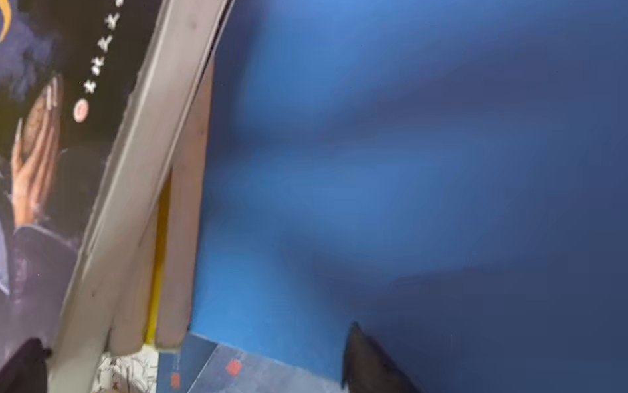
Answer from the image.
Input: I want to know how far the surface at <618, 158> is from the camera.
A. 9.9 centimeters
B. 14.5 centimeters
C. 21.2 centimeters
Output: A
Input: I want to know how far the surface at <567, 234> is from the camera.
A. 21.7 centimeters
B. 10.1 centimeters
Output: B
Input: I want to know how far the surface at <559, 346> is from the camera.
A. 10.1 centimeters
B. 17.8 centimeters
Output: A
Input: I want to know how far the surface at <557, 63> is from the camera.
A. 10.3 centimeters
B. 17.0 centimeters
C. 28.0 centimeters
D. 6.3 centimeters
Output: A
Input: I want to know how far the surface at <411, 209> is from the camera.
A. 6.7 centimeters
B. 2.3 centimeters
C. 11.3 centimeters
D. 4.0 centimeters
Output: C
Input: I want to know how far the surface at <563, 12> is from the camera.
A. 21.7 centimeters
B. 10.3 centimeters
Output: B
